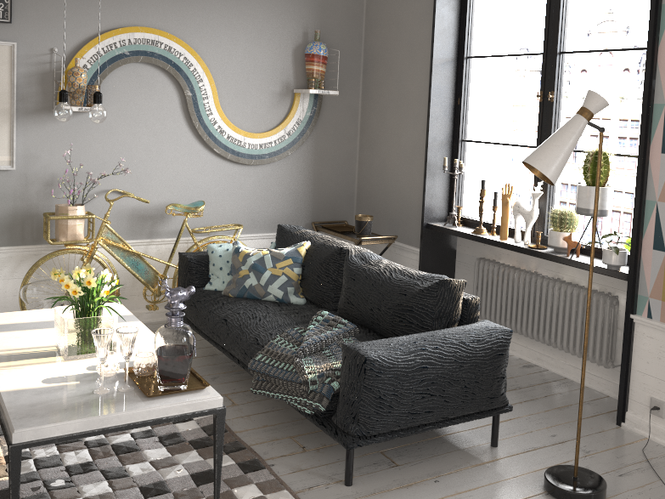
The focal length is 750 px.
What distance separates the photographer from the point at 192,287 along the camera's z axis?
2.85 meters

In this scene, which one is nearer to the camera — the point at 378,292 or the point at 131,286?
the point at 378,292

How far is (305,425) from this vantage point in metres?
3.86

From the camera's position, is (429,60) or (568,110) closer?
(429,60)

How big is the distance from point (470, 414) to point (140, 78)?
10.4 ft

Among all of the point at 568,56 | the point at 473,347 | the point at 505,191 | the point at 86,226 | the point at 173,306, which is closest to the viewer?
the point at 173,306

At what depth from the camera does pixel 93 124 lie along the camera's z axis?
5037mm

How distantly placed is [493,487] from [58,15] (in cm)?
382

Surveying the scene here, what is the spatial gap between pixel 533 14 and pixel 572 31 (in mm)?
3539

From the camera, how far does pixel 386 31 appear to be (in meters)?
5.66

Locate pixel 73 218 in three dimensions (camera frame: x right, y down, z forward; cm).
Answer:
(-164, -20, 482)

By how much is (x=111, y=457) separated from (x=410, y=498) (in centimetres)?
131

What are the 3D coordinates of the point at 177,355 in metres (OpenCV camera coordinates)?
(-0.57, 0.38, 2.82)

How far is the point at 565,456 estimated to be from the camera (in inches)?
143

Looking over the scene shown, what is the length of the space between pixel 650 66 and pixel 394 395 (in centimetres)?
207

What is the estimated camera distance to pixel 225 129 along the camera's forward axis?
5.47 m

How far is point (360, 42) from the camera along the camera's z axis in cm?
594

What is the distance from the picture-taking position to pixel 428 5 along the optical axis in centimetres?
520

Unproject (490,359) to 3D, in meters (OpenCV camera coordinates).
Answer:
(0.72, 0.50, 3.48)

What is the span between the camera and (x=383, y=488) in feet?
10.7

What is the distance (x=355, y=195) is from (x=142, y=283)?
1899 mm

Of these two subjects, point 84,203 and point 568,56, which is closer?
point 84,203

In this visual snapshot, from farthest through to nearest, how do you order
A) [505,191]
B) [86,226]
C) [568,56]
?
[568,56] > [86,226] > [505,191]
